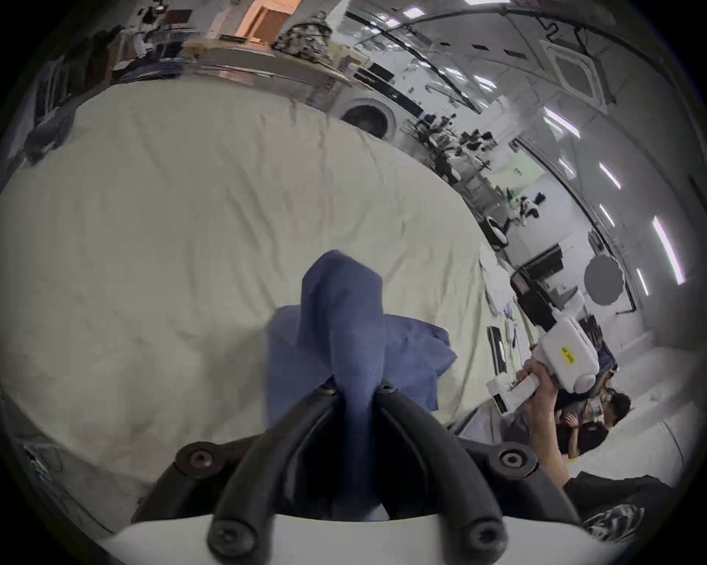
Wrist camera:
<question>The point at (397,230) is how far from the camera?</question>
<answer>From where the picture was taken, the point at (397,230) is about 50.0 cm away.</answer>
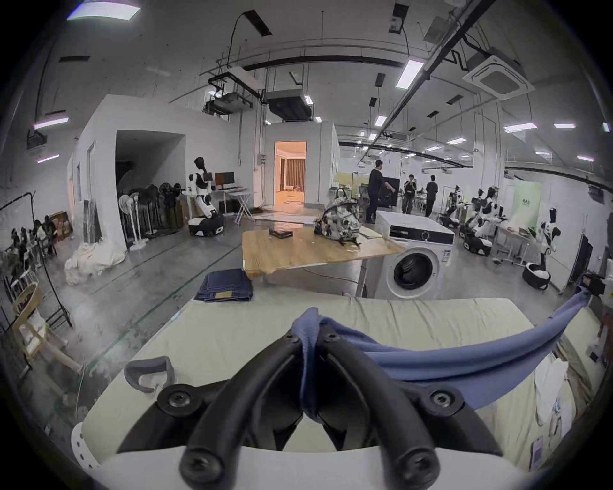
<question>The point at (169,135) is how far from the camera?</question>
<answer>From where the picture was taken, the point at (169,135) is about 300.4 cm away.</answer>
